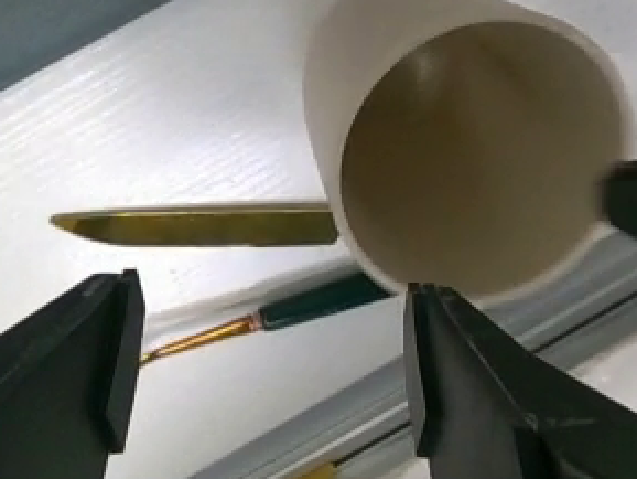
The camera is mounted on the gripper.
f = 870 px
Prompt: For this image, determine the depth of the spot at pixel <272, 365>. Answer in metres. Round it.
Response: 0.35 metres

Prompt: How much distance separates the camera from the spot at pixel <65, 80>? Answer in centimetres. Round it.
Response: 29 centimetres

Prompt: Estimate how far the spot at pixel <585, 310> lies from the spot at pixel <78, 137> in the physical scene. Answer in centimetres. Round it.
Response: 22 centimetres

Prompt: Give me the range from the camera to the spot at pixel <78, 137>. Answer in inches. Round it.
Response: 12 inches

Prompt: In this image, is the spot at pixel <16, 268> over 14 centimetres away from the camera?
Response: Yep

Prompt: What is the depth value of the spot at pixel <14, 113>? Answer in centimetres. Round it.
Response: 29 centimetres

